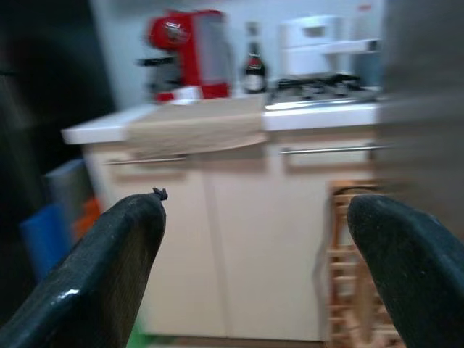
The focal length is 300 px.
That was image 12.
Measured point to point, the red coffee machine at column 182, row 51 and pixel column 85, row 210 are 22.0 inches apart.
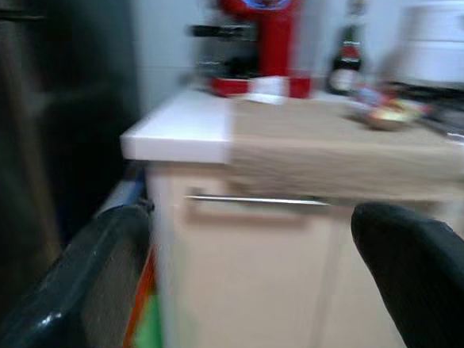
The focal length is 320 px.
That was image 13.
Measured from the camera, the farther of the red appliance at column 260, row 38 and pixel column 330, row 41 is pixel column 330, row 41.
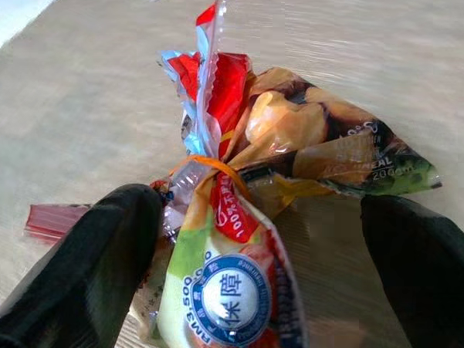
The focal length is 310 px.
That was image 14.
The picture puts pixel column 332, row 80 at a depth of 6.3 inches.
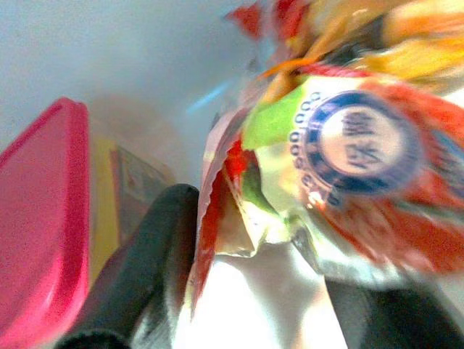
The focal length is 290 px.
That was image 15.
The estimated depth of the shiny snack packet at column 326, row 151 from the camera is 2.4 inches.
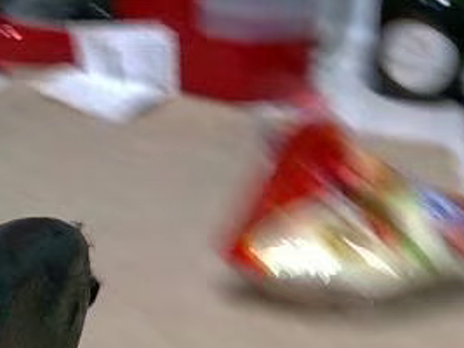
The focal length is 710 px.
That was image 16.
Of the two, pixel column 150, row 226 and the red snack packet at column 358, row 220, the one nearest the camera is the red snack packet at column 358, row 220.
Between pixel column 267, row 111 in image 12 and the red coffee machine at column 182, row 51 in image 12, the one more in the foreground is pixel column 267, row 111 in image 12.
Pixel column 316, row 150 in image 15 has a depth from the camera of 2.5 inches.
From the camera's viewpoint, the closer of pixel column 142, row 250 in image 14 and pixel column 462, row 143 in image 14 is pixel column 142, row 250 in image 14.
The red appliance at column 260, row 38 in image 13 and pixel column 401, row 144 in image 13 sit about 18.0 inches from each other.
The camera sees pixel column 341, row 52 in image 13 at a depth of 33.1 inches.
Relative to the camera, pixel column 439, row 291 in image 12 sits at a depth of 2.4 inches.
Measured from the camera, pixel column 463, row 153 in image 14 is 5.0 inches away.
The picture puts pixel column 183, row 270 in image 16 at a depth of 10.8 inches.
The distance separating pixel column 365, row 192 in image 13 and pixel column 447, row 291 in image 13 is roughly 16.9 inches.
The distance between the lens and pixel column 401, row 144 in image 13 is 18.4 inches.
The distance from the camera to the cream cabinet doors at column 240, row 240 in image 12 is 30.5 inches.
